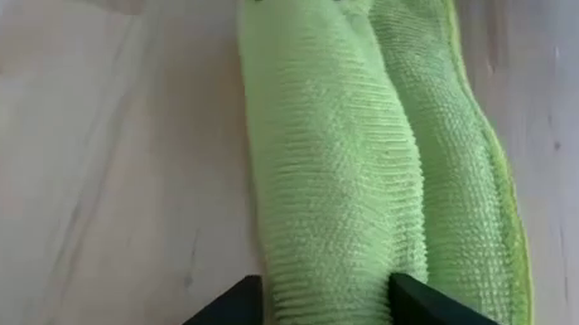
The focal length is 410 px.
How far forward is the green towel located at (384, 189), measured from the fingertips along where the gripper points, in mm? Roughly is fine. 6 millimeters
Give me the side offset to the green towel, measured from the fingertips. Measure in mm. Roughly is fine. right: 15 millimeters
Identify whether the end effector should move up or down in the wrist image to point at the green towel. up
